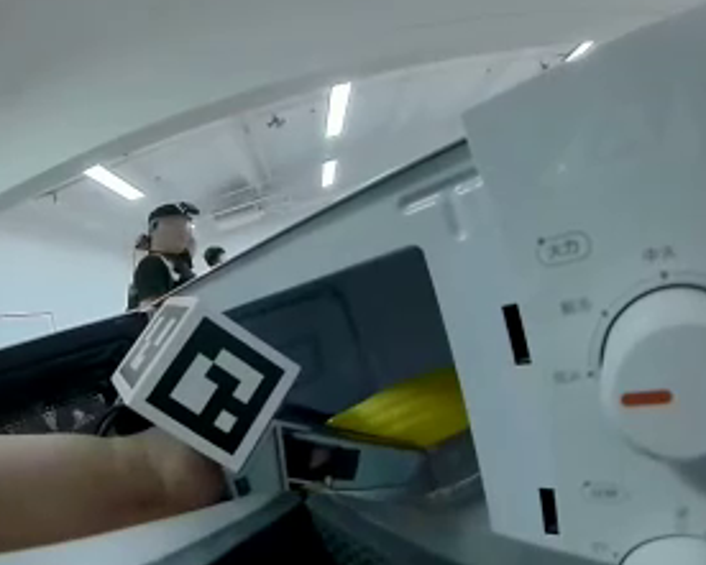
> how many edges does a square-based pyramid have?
eight edges
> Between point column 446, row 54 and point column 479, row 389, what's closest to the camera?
point column 479, row 389
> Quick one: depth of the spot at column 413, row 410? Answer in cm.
25.9
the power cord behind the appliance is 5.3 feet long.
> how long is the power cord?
5.3 feet
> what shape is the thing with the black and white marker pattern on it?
a cube
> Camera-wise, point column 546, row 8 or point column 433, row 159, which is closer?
point column 433, row 159
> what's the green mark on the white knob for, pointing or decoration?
the mark on the white knob is actually orange-red, not green, and it looks like a pointer.
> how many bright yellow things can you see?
there's one bright yellow thing.
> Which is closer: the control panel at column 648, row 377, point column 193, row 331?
control panel at column 648, row 377
